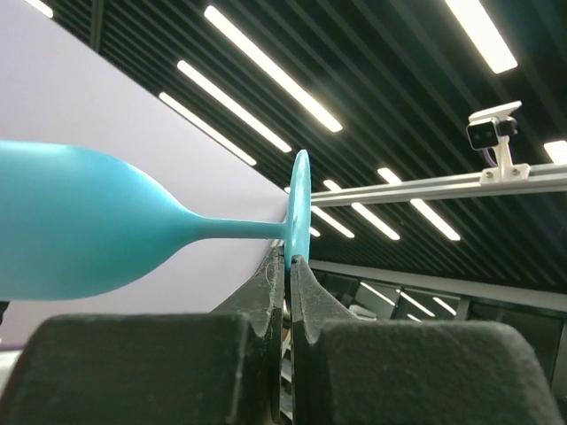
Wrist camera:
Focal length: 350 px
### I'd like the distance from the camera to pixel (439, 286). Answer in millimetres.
4384 millimetres

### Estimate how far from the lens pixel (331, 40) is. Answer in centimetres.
193.1 centimetres

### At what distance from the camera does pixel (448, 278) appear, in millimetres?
4436 millimetres

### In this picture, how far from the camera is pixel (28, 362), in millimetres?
32 millimetres

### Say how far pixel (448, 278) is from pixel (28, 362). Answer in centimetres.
493.6 centimetres

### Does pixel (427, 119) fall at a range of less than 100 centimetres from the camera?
No

